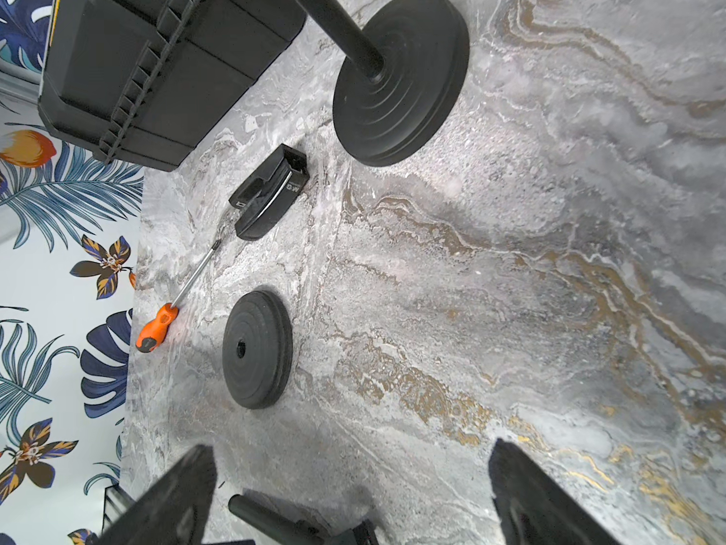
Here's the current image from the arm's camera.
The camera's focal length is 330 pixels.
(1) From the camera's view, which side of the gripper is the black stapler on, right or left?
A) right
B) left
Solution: B
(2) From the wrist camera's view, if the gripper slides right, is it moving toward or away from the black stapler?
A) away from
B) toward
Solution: A
